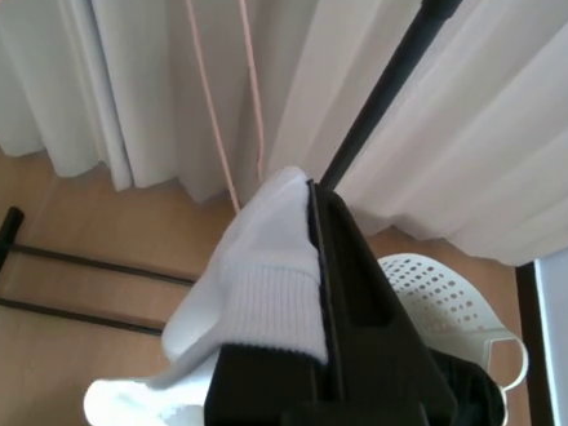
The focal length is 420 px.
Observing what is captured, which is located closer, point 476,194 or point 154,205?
point 476,194

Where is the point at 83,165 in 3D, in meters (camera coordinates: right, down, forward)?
(-0.633, -0.148, 1.311)

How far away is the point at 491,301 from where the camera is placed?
1.478 meters

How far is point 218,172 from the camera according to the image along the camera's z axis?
1.293 m

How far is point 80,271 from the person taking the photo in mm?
1239

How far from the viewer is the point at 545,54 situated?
2.437 feet

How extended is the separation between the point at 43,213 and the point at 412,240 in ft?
4.043

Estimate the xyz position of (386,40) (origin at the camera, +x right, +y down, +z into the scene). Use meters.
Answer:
(0.195, -0.326, 0.805)

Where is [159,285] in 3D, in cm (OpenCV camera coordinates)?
(-37.8, 22.3, 127.1)

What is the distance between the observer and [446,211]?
50.93 inches

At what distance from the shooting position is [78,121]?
1.135m

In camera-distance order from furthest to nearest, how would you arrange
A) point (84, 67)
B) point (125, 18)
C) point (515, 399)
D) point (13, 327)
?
point (515, 399) > point (13, 327) > point (84, 67) > point (125, 18)

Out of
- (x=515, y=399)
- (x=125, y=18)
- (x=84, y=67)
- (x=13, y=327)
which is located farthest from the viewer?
(x=515, y=399)

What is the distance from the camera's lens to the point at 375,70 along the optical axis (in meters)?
0.864

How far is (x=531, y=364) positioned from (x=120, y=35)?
1.519 m

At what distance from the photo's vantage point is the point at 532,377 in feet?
4.483

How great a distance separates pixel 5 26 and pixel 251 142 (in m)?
0.589

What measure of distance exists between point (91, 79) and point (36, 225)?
60.3 cm

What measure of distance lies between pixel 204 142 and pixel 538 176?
2.782 ft

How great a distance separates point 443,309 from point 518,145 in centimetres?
51.7

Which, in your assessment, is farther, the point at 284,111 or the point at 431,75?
the point at 284,111

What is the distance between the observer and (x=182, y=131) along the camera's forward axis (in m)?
1.112

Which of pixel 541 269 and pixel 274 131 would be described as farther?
pixel 541 269
